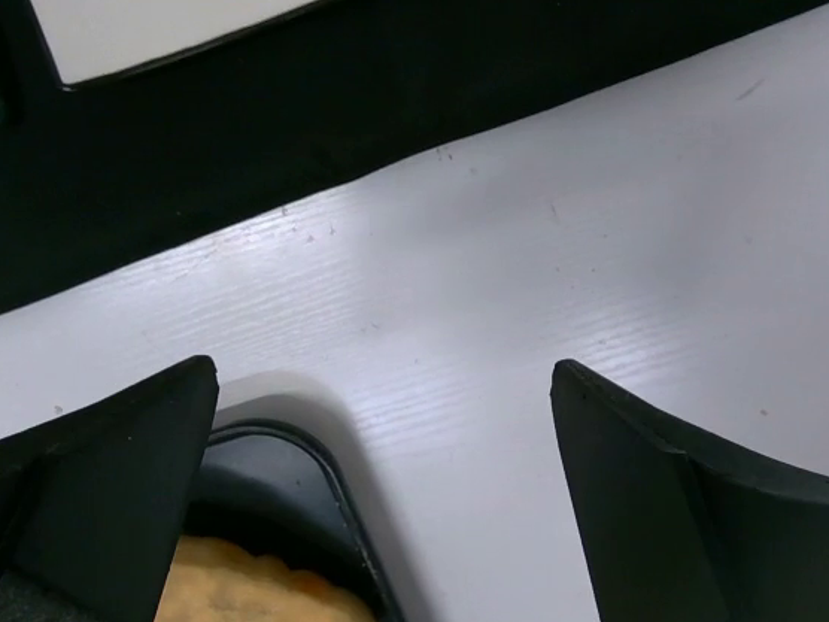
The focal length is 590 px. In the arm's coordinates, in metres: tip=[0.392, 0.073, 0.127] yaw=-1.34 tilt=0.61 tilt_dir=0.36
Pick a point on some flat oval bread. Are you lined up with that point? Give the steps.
Flat oval bread: pixel (264, 616)
Where the gripper would land, going straight down: (414, 274)
Gap right in the picture ≈ -0.067 m
Gap up in the picture ≈ -0.157 m
Picture right, in the arm's axes = (cos(yaw), sin(yaw)) = (cos(-1.34), sin(-1.34)) = (0.229, -0.973)
Picture up, in the arm's axes = (-sin(yaw), cos(yaw)) = (0.973, 0.229)
Move = gap right * picture right + gap up * picture up = -0.067 * (0.229, -0.973) + (-0.157) * (0.973, 0.229) = (-0.168, 0.029) m
Target = tip + move = (0.392, 0.073) + (-0.168, 0.029) = (0.224, 0.102) m
Distance to move = sqrt((-0.168)^2 + 0.029^2) = 0.170 m
Lined up (within 0.02 m)? 0.170 >= 0.02, so no
